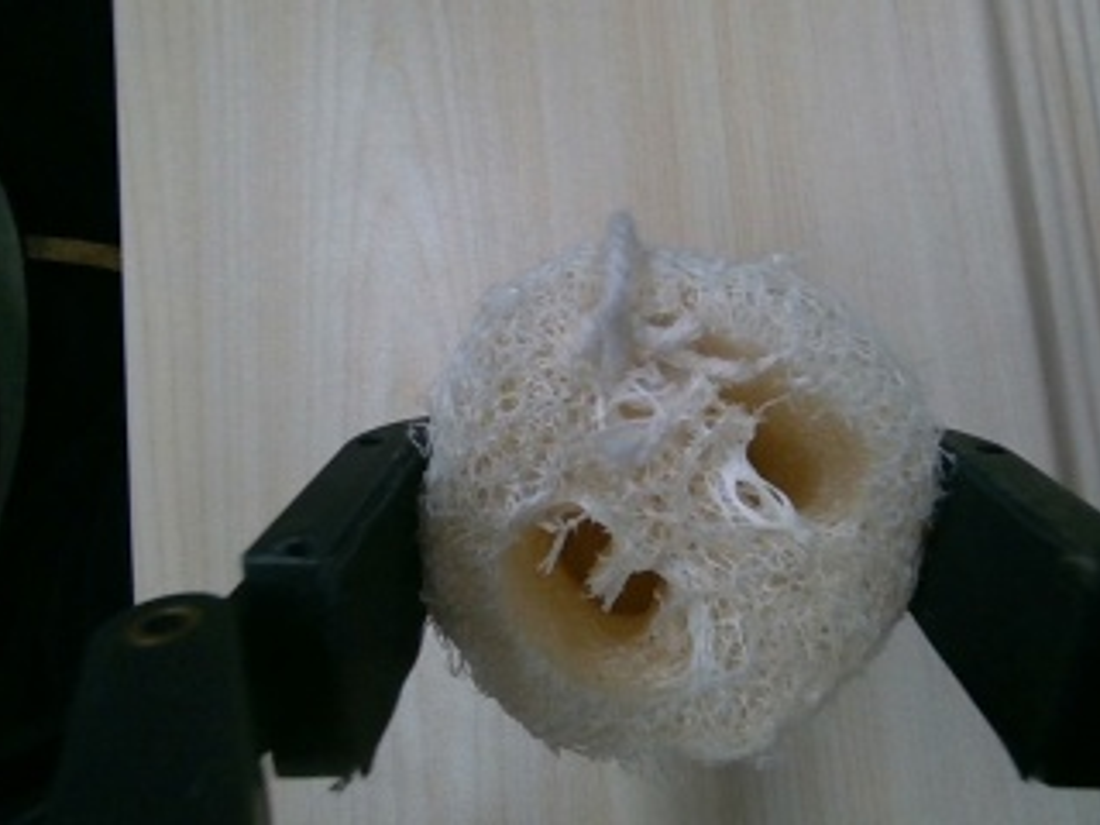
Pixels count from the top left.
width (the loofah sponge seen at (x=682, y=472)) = 53 millimetres
